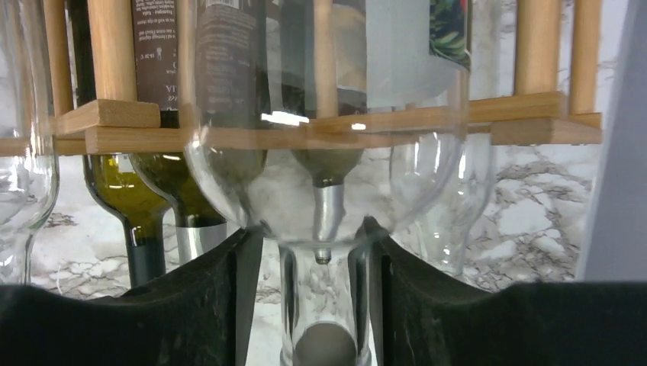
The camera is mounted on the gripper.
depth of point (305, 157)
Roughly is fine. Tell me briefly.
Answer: I'd say 13cm.
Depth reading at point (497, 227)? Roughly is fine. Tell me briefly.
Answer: 36cm.
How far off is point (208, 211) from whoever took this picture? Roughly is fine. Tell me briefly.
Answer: Close to 19cm.
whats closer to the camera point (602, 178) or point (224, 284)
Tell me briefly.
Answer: Point (224, 284) is closer.
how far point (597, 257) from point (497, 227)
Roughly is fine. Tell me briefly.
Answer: It comes to 12cm.
